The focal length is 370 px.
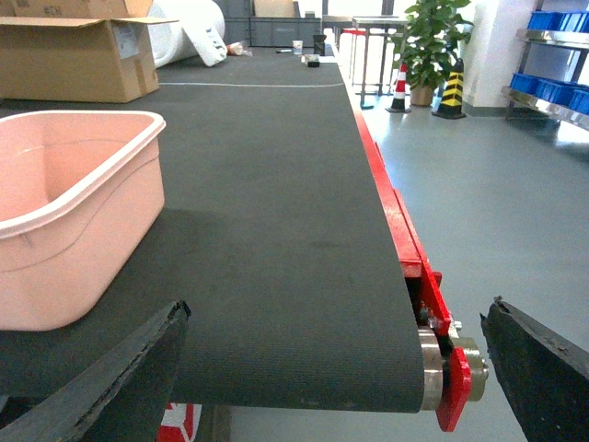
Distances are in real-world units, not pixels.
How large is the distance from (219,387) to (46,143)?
18.40 inches

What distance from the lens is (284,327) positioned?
39.3 cm

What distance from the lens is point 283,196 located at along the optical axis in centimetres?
65.3

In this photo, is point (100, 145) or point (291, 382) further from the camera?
point (100, 145)

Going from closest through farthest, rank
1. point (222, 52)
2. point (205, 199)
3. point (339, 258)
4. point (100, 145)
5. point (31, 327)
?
point (31, 327) → point (339, 258) → point (100, 145) → point (205, 199) → point (222, 52)

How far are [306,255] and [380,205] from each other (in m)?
0.19

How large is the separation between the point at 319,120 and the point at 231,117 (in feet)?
0.86

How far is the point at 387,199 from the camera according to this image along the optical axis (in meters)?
0.65

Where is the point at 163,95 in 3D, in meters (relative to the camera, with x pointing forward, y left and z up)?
(1.349, 0.506, 0.493)

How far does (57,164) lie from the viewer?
57.4cm

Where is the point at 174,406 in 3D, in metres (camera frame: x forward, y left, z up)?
(0.902, 0.311, -0.439)

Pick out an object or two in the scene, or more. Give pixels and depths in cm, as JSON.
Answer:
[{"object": "box", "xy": [64, 240], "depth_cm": 33.3}, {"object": "roller", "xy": [431, 370], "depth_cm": 37.6}]

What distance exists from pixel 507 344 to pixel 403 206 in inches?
21.72

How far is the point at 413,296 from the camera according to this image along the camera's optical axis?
494mm

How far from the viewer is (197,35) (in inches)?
74.82

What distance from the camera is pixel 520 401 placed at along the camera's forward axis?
91 mm

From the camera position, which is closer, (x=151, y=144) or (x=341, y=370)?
(x=341, y=370)

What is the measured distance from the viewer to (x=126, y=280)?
450 mm
